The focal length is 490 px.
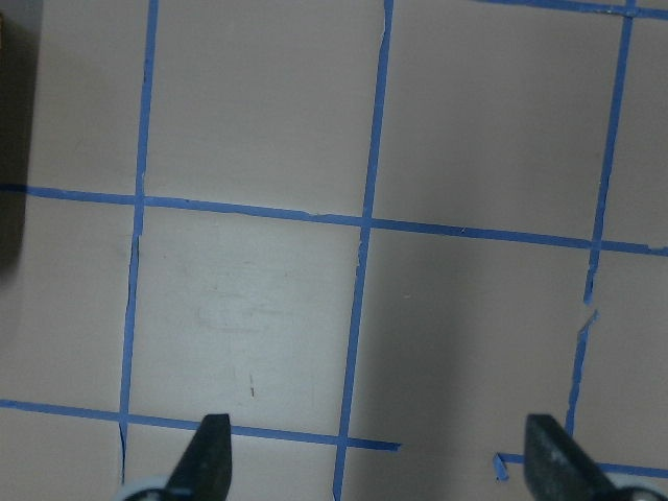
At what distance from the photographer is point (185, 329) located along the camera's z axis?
0.523 m

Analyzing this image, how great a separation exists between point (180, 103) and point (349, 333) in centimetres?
29.2

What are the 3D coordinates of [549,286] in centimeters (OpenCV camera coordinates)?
(21.6, 3.9, 50.9)

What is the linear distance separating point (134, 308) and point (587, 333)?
1.580 feet

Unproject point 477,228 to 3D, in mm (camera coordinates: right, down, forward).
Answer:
(138, -21, 502)

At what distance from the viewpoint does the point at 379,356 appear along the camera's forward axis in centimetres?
52.3

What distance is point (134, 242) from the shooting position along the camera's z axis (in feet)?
1.677

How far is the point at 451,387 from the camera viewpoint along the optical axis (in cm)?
52.6

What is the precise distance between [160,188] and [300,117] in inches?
6.35

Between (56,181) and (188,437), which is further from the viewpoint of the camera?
(188,437)

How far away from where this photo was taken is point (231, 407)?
53.2 centimetres

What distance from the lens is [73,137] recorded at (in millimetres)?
496

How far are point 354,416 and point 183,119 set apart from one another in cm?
36.1

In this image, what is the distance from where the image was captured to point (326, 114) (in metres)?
0.489

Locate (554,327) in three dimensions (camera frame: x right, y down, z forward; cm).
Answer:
(22.4, 8.3, 51.5)

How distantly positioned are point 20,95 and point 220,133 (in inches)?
8.12

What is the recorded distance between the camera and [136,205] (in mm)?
506

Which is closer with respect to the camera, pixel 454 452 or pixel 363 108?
pixel 363 108

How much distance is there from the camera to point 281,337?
20.54 inches

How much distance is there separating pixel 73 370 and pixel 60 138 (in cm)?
24.8
